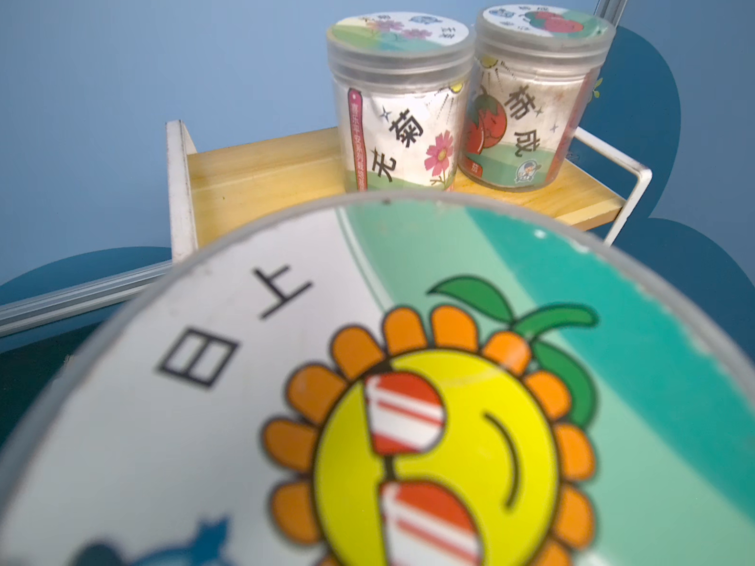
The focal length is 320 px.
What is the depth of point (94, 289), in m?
0.487
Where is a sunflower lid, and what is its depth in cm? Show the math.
Position in the image: (402, 47)
Opposite edges: (328, 47), (473, 47)
Span in the image = 473 - 328 = 145 px
True span ≈ 7.5 cm
Distance from the camera = focal length * true span / span in the image = 320 * 7.5 / 145 = 16.6 cm
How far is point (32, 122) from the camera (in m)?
0.364
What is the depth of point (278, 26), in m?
0.404
